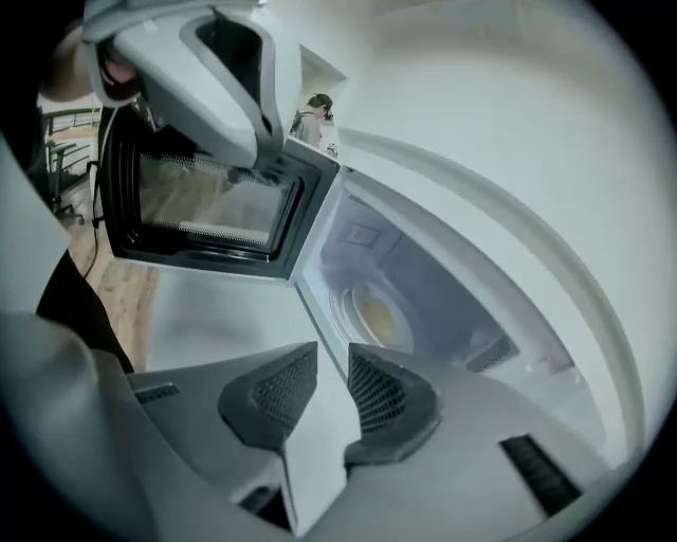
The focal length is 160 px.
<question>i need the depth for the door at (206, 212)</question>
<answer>approximately 7.7 inches</answer>
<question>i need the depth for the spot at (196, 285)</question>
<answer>approximately 8.8 inches</answer>
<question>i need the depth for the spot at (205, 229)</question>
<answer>approximately 8.2 inches</answer>
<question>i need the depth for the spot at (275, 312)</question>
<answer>approximately 10.7 inches</answer>
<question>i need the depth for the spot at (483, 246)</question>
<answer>approximately 4.0 inches</answer>
